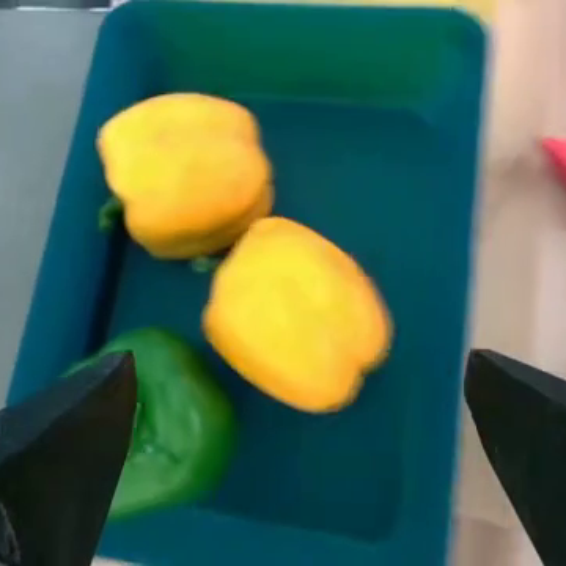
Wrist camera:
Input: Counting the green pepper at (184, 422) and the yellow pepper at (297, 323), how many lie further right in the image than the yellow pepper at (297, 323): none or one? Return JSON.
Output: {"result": "none"}
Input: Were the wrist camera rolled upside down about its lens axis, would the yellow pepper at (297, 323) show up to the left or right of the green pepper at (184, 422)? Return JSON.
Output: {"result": "left"}
